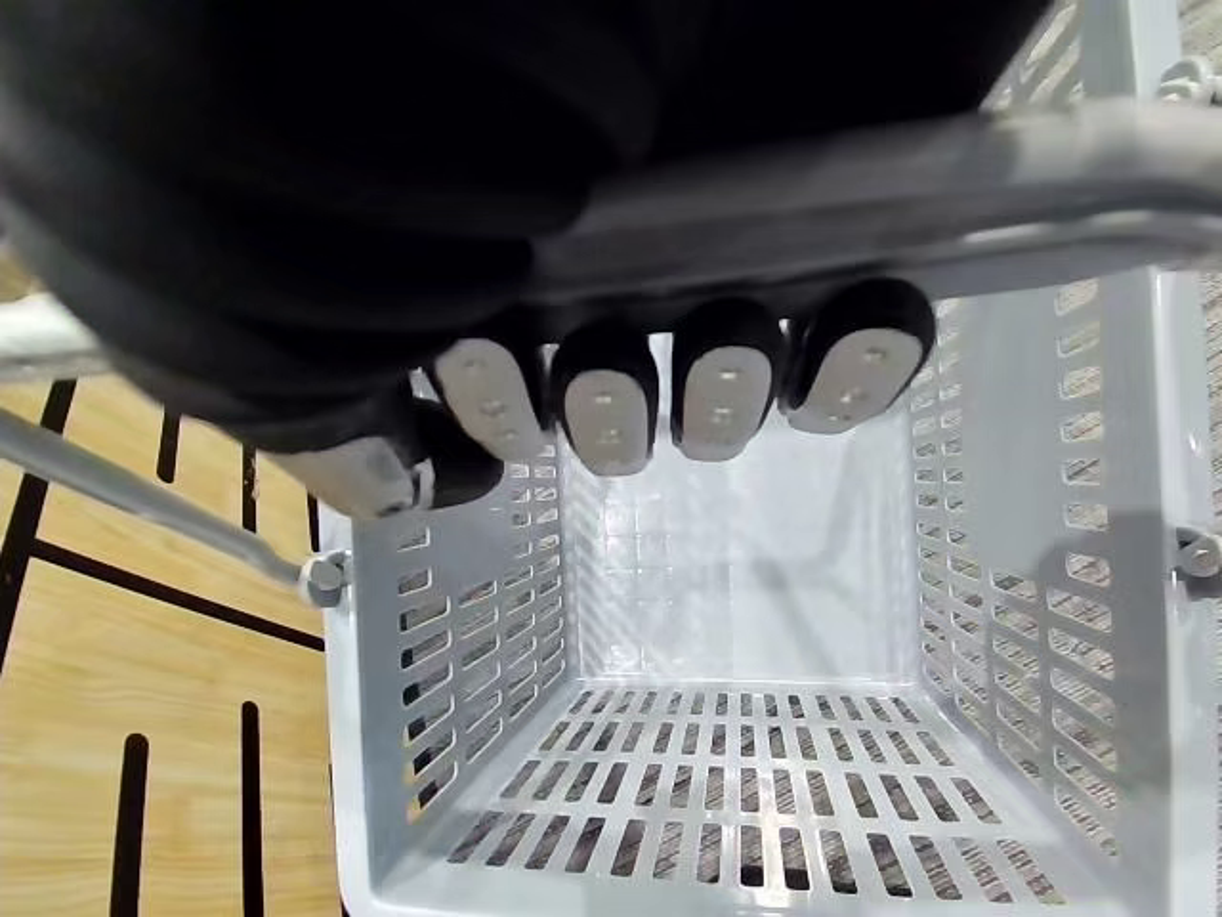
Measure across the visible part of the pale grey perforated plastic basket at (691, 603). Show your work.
True size ~ 25.2 cm
Opposite edges: (328, 612), (1183, 593)
Size in pixels = sqrt((1183 - 328)**2 + (612 - 593)**2) = 855 px
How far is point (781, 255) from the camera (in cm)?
6.3
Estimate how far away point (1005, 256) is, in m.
0.064
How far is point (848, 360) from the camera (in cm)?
7.7
